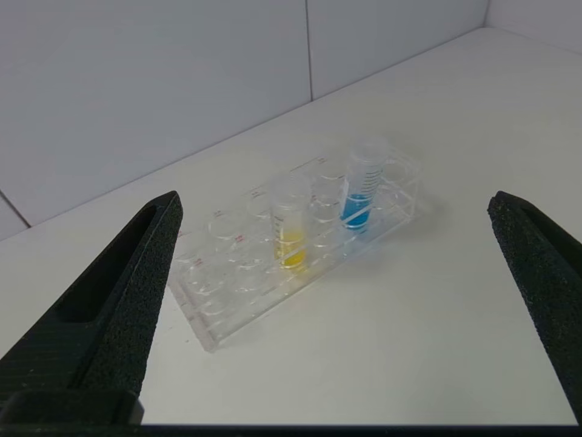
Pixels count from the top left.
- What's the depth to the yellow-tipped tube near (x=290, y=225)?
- About 32.4 centimetres.
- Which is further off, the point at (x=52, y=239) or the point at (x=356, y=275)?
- That would be the point at (x=52, y=239).
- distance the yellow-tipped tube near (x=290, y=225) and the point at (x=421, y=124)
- Close to 30.5 centimetres.
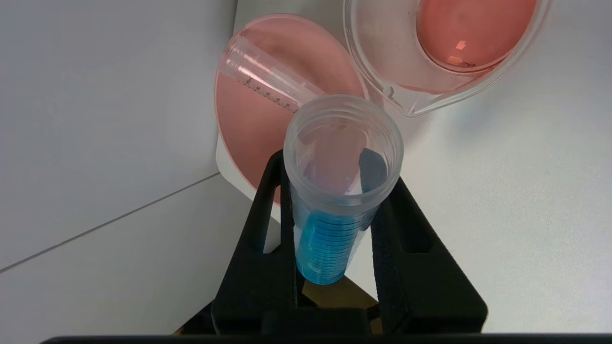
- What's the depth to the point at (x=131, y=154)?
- About 31.0 centimetres.
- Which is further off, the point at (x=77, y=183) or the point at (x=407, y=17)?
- That would be the point at (x=77, y=183).
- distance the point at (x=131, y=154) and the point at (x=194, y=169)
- Close to 10.0 centimetres.
